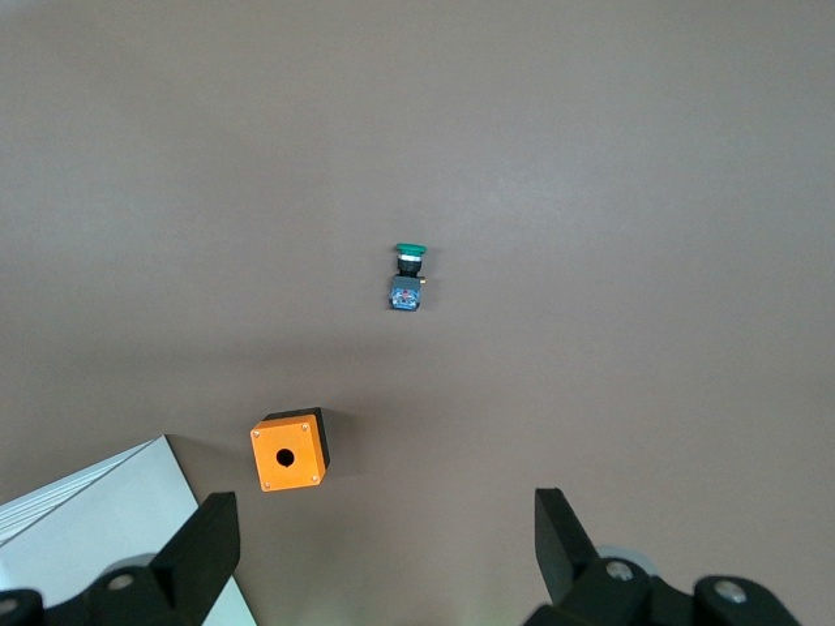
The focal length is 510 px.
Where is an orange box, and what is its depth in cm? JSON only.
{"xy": [288, 440], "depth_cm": 59.2}
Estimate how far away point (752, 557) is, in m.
0.660
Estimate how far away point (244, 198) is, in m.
0.621
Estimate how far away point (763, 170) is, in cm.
59.9
